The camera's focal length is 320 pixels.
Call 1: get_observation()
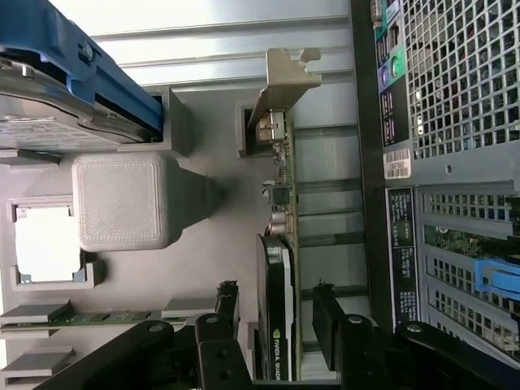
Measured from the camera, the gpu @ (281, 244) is 0.16 m away.
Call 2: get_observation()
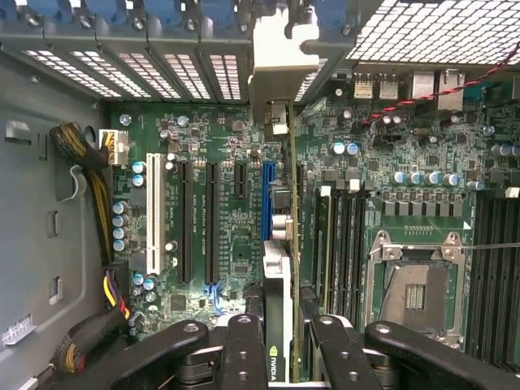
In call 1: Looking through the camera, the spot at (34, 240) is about 0.22 m away.
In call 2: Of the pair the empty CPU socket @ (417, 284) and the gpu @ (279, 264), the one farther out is the empty CPU socket.
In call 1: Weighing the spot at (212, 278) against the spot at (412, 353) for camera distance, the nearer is the spot at (412, 353).
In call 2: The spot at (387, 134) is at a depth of 0.22 m.
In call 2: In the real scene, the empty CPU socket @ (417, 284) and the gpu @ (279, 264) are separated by 0.16 m, point to point.
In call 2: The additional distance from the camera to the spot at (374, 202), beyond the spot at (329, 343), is 0.15 m.
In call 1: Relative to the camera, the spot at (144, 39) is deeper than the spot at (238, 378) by 0.16 m.
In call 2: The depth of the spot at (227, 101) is 0.22 m.
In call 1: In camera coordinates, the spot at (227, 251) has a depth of 0.23 m.
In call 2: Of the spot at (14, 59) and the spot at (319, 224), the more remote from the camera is the spot at (319, 224).
